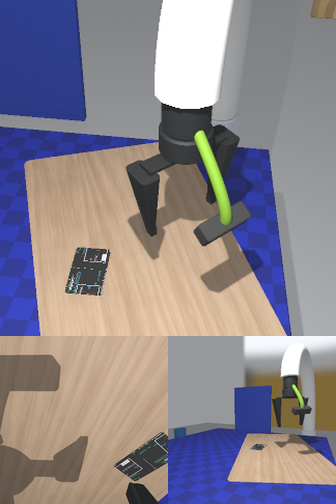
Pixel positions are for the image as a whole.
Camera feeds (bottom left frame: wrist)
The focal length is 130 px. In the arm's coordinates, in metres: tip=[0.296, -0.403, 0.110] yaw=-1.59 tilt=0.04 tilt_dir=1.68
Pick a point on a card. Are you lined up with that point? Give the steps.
Card: at (149, 457)
Spot straight below the gripper: (66, 420)
Gap right in the image ~ 0.122 m
Gap up in the image ~ -0.059 m
Image right, in the arm's axes = (cos(yaw), sin(yaw)) = (cos(-1.59), sin(-1.59)) = (-0.019, -1.000)
Image up, in the arm's axes = (-sin(yaw), cos(yaw)) = (1.000, -0.019)
Move = gap right * image right + gap up * image up = 0.122 * (-0.019, -1.000) + (-0.059) * (1.000, -0.019) = (-0.061, -0.121) m
Goal = tip + move = (0.296, -0.403) + (-0.061, -0.121) = (0.235, -0.524) m
Length of the move = sqrt((-0.061)**2 + (-0.121)**2) = 0.136 m
Lined up (within 0.02 m)? 0.136 >= 0.02, so no
